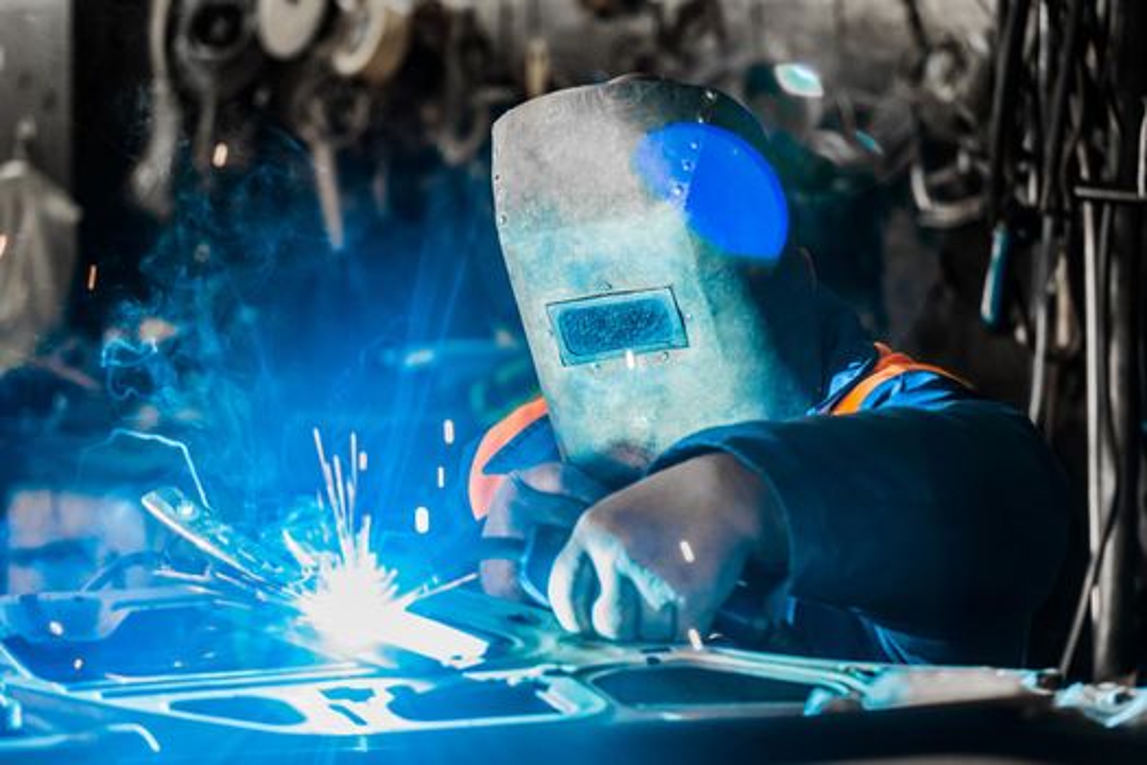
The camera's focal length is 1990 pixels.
**Camera-to-jacket sleeve at pixel [914, 508] range (m)?**
approx. 1.61m

**Camera-to-welder range (m)?**
approx. 1.71m

**Camera-to-welding helmet range (m)?**
approx. 1.65m

**What's the minimum gripper opening that fits around the jacket sleeve at pixel [914, 508] (m)?**
approx. 0.21m

